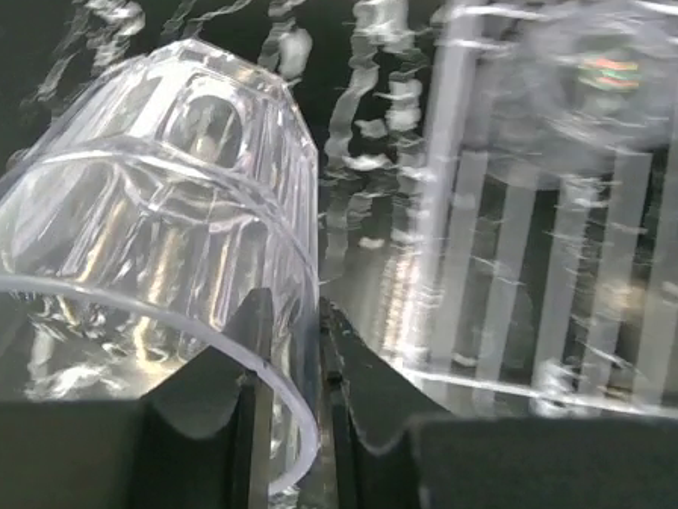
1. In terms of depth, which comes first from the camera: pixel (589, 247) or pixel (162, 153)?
Going with pixel (162, 153).
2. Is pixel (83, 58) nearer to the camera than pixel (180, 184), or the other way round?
Pretty sure it's pixel (180, 184).
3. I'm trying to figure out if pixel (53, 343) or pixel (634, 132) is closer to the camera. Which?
Pixel (53, 343) is nearer the lens.
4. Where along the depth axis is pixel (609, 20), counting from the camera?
24.1 centimeters.
